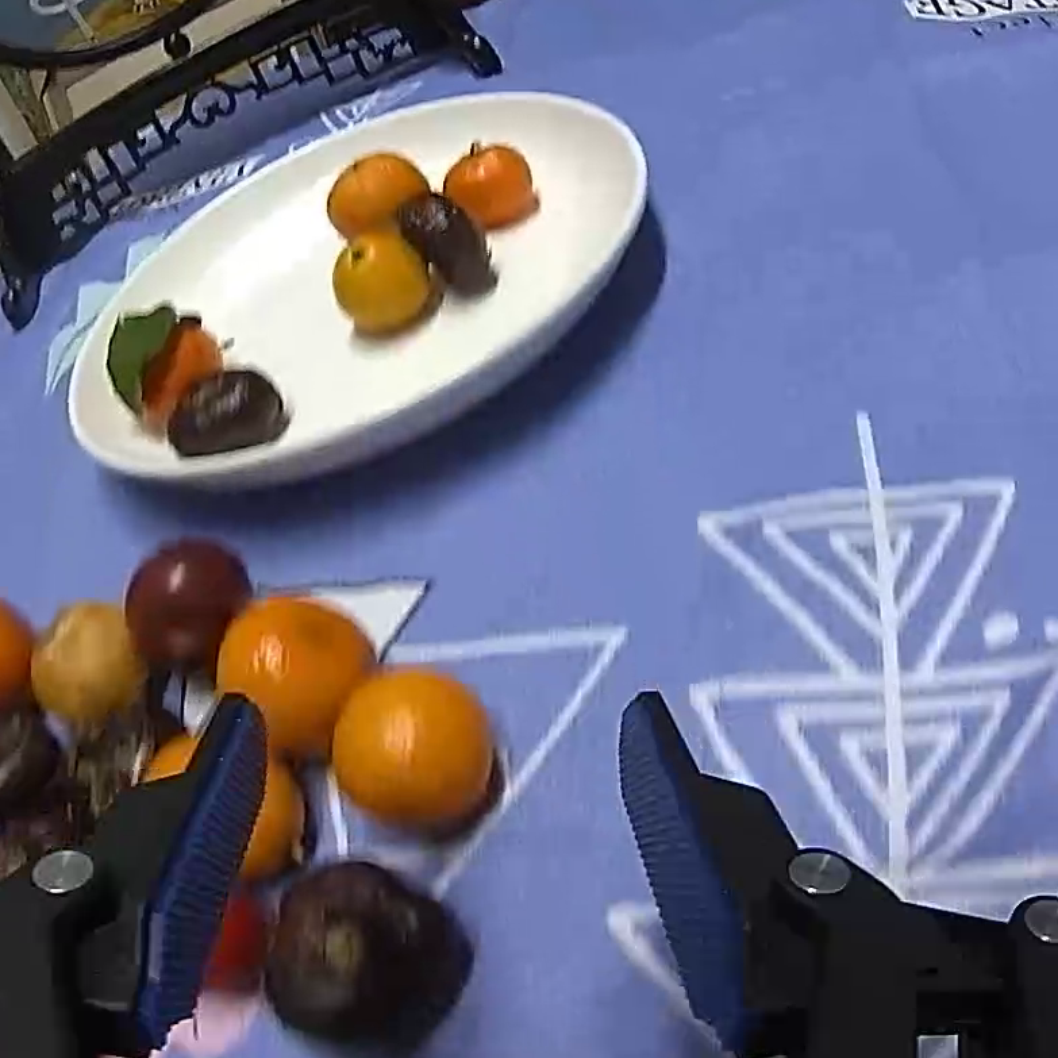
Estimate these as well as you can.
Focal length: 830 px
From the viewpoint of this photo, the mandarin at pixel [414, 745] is 17 centimetres away.
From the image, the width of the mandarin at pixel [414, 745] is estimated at 4 centimetres.
